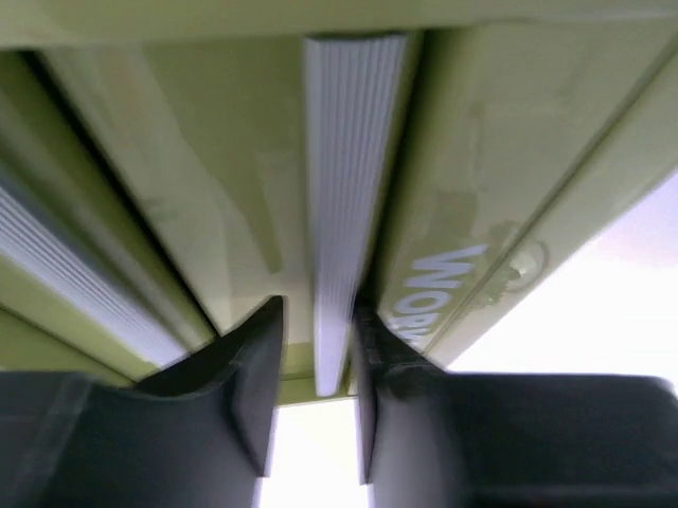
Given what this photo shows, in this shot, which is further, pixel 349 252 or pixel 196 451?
pixel 349 252

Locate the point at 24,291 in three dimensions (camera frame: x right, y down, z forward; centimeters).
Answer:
(-8.6, 0.9, 11.6)

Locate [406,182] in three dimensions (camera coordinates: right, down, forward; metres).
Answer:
(0.016, -0.016, 0.087)

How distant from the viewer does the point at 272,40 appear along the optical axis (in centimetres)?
5.8

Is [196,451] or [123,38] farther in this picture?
[196,451]

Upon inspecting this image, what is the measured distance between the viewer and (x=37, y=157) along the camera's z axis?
0.068 metres

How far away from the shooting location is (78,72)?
61 millimetres

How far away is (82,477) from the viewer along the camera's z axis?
48 mm

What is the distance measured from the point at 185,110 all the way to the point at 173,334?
0.287 ft

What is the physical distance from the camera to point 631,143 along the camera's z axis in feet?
0.250

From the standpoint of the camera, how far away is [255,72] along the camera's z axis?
0.063 meters

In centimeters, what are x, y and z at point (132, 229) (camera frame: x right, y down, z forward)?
(-4.6, -0.7, 9.5)

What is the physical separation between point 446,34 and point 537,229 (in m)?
0.057

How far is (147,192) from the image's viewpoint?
85 millimetres

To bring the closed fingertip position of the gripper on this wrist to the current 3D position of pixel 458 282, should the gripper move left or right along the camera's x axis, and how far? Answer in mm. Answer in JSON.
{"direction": "right", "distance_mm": 42}

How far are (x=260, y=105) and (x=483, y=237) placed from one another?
6.1cm

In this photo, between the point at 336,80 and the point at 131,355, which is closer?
the point at 336,80

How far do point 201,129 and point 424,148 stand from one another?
0.040m

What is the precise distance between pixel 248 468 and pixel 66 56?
99 mm

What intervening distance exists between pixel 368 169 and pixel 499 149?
2.4 cm

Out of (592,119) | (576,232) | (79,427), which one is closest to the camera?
(79,427)

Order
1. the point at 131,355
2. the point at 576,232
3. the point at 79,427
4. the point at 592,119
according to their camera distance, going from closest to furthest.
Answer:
1. the point at 79,427
2. the point at 592,119
3. the point at 576,232
4. the point at 131,355

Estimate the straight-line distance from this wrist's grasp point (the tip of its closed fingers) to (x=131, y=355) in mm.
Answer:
80

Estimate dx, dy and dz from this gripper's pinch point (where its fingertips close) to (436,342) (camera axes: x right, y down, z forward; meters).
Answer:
(0.047, 0.016, 0.013)

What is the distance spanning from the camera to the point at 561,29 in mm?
55

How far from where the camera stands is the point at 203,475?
0.080 metres

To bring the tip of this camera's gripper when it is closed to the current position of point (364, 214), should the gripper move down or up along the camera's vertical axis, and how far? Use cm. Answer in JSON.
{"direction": "up", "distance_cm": 2.6}
